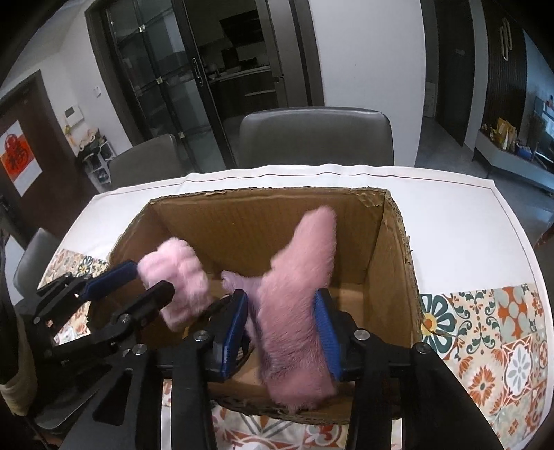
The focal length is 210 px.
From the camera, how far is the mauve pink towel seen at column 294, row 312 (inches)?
4.7
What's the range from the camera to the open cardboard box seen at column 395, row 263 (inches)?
4.8
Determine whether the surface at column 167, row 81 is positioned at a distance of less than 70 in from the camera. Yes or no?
yes
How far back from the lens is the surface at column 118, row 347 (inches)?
3.0
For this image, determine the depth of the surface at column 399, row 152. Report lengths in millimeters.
1105
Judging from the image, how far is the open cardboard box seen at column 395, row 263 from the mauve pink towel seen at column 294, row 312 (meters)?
0.070
